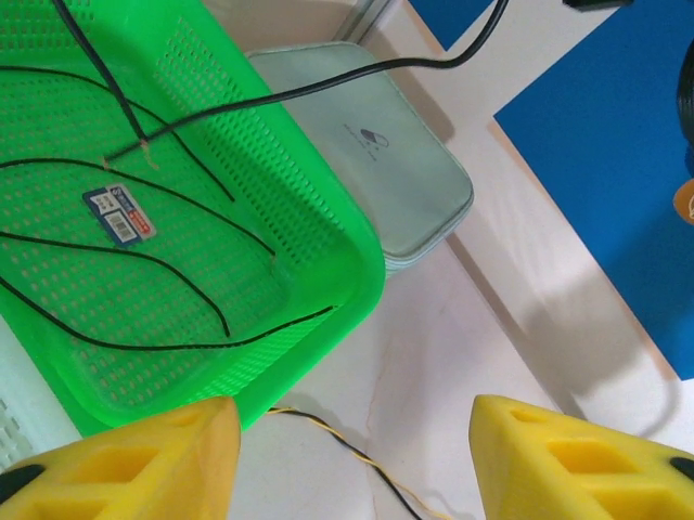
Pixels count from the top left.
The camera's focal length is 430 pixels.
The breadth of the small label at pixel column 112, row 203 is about 3 cm.
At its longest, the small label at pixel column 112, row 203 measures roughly 5 cm.
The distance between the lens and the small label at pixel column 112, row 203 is 35 cm.
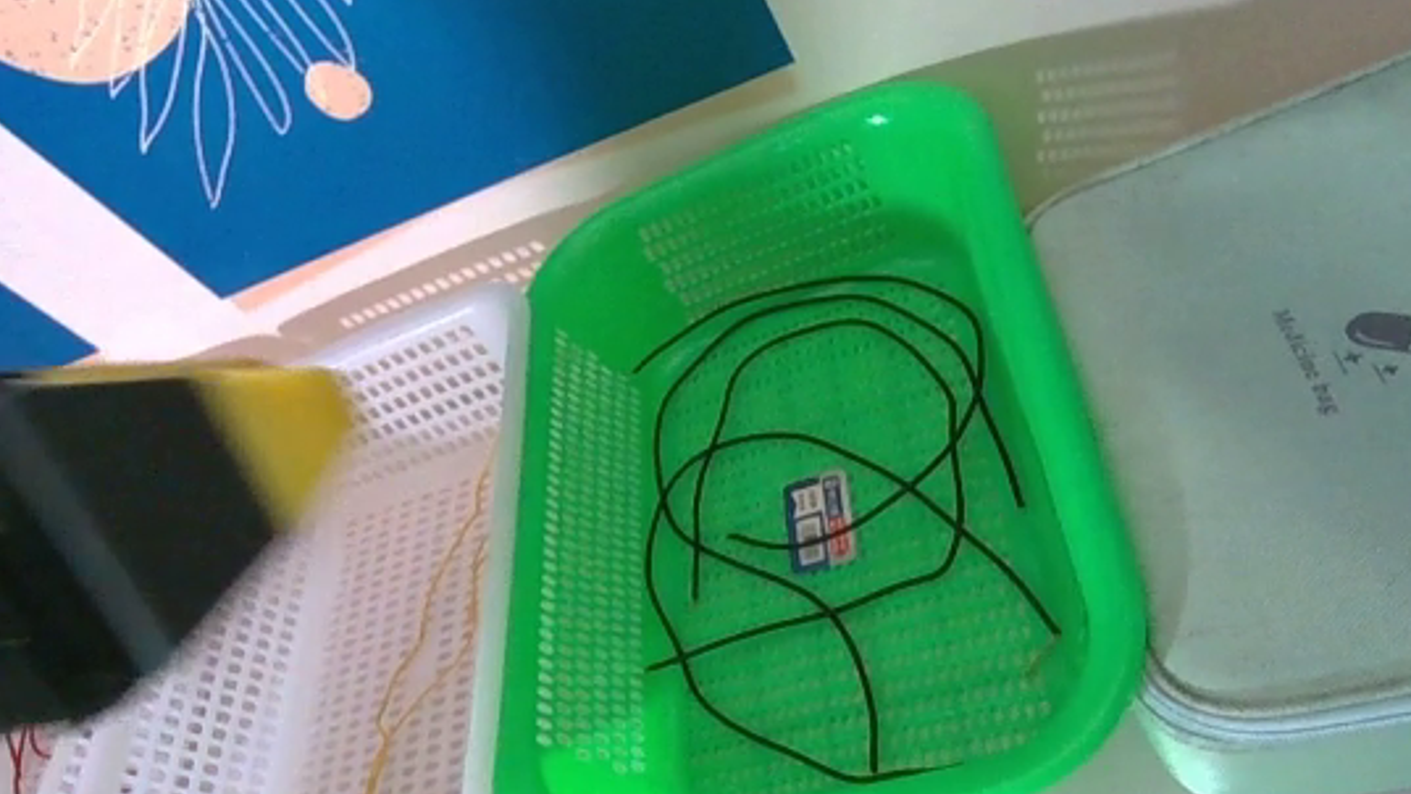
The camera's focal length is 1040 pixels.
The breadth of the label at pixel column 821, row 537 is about 3 cm.
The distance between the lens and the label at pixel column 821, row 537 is 52 cm.
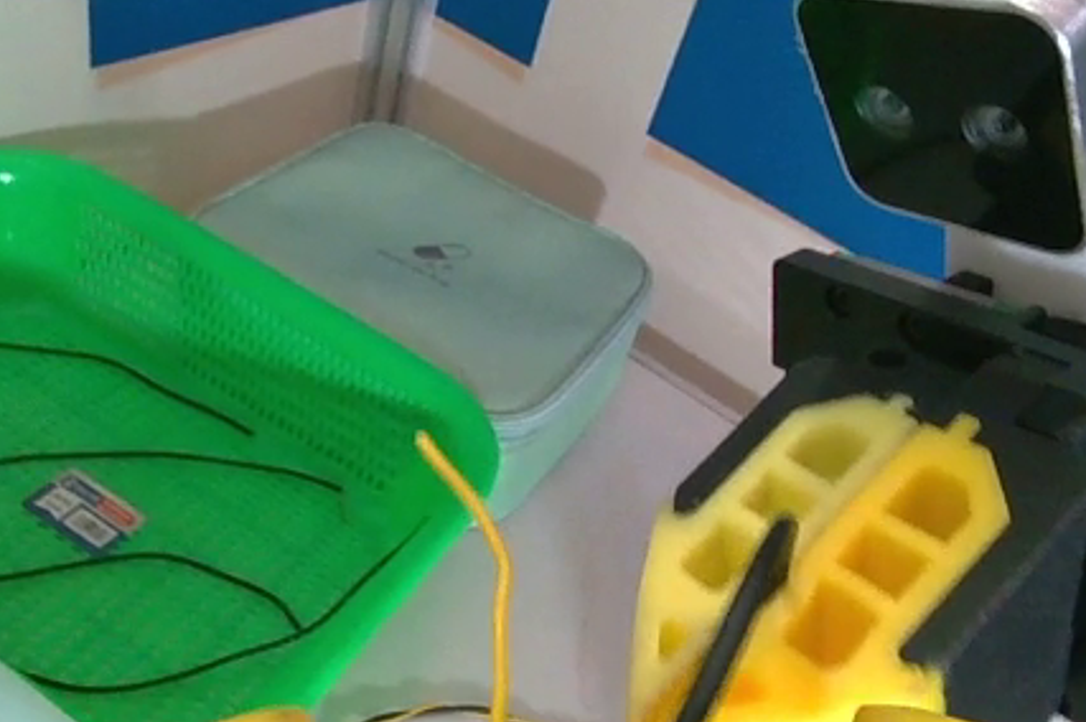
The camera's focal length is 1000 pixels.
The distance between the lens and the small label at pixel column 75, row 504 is 53 cm.
